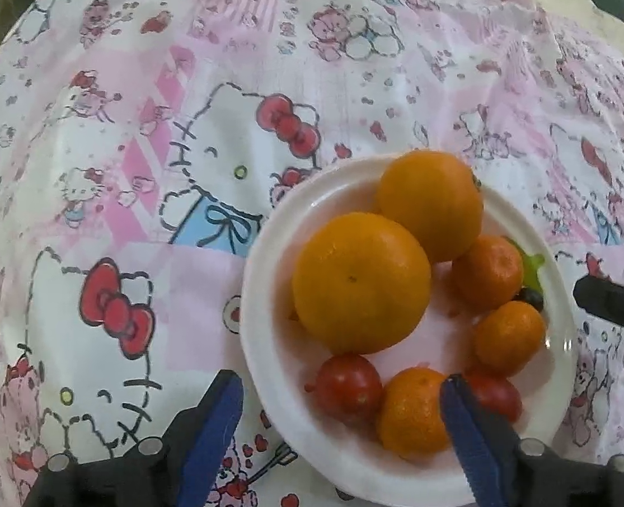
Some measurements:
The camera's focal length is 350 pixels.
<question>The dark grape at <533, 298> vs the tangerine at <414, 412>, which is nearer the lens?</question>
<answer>The tangerine</answer>
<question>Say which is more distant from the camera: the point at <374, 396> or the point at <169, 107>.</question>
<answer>The point at <169, 107></answer>
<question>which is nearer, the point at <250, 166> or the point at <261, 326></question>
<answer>The point at <261, 326></answer>
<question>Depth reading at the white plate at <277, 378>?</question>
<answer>14.2 centimetres</answer>
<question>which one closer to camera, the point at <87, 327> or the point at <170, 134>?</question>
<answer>The point at <87, 327></answer>
